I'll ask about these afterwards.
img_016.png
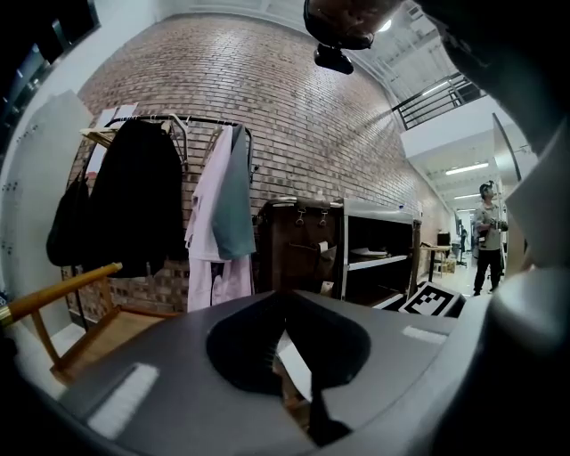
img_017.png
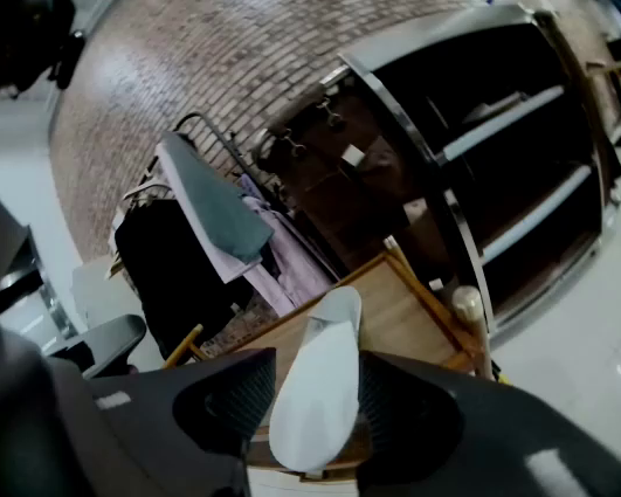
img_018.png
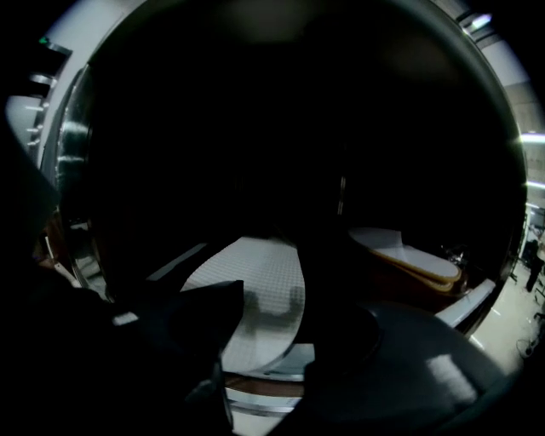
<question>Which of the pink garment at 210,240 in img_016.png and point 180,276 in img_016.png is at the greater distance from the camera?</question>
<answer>point 180,276 in img_016.png</answer>
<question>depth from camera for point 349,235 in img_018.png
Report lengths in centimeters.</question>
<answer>roughly 28.7 cm</answer>
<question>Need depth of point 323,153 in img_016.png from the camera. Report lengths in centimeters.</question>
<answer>roughly 112.6 cm</answer>
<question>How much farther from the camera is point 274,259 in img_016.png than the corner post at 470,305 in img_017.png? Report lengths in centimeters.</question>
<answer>40.9 cm</answer>
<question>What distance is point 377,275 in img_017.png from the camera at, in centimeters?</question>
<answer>roughly 33.2 cm</answer>
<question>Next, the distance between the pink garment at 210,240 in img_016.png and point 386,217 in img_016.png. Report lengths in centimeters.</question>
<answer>roughly 84.2 cm</answer>
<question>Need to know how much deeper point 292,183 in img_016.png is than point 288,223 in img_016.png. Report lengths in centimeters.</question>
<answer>roughly 47.0 cm</answer>
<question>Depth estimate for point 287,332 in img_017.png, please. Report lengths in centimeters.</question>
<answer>roughly 37.6 cm</answer>
